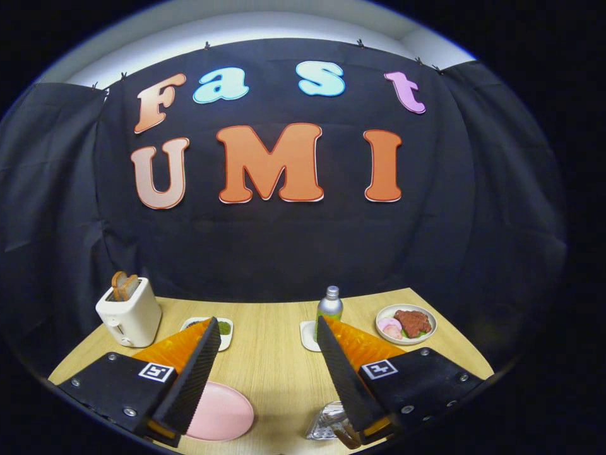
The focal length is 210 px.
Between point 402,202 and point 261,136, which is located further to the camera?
point 402,202

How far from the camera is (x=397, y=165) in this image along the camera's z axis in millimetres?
696

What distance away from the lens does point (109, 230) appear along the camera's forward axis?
65.5 cm

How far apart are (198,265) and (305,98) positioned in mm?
855

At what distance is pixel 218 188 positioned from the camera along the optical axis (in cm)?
68.1

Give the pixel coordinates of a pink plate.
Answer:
[222, 414]

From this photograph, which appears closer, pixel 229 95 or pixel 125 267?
pixel 229 95

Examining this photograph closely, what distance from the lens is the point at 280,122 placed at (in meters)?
0.631

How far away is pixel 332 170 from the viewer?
690 mm

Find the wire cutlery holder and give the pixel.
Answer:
(325,424)

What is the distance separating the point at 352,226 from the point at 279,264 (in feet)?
1.040

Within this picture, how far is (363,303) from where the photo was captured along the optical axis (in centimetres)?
66.7

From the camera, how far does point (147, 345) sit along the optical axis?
350mm

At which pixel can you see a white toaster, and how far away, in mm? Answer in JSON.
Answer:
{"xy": [129, 313], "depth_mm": 319}

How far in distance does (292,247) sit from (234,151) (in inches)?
17.66

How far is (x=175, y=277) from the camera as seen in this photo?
771mm

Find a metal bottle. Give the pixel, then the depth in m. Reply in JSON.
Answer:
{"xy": [329, 304], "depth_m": 0.434}

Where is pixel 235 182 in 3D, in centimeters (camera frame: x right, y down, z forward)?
(-23.0, -18.4, 68.0)

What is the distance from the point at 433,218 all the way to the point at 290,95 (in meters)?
0.784

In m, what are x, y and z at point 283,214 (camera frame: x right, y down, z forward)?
(-0.066, -0.052, 0.722)
